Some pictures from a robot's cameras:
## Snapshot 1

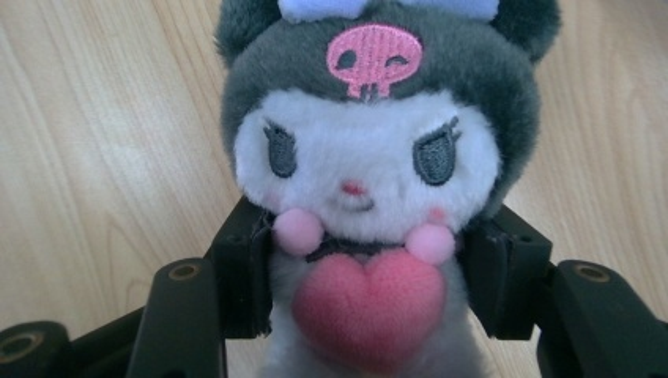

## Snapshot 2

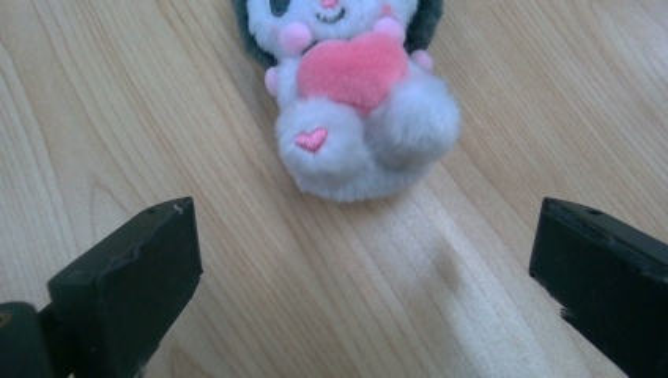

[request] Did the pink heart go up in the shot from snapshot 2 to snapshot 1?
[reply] no
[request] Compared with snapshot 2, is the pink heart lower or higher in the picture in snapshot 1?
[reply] lower
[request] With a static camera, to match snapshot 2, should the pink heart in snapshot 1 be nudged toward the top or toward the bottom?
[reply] toward the top
